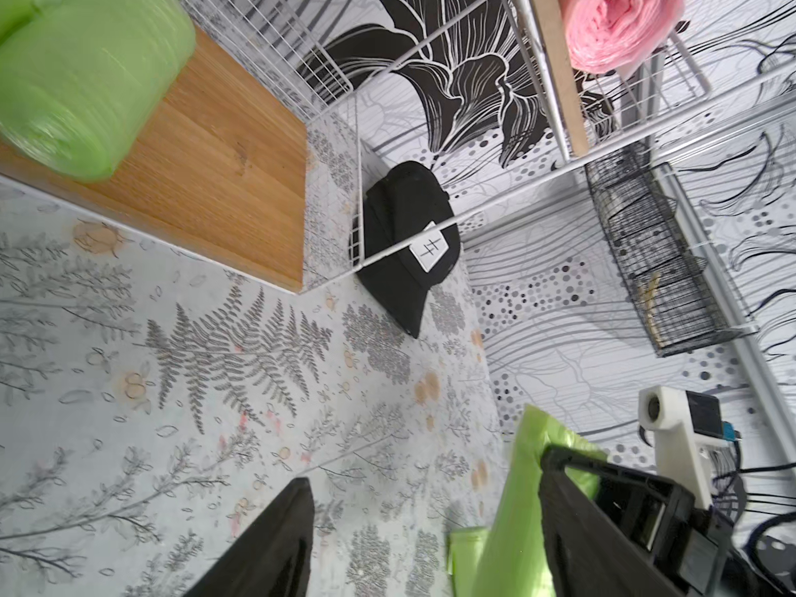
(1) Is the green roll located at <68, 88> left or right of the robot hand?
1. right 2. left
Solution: 2
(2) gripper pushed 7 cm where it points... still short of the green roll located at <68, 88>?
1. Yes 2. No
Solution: 1
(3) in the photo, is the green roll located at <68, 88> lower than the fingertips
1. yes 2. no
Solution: 2
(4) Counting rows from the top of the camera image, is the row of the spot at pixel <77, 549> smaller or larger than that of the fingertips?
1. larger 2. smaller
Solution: 1
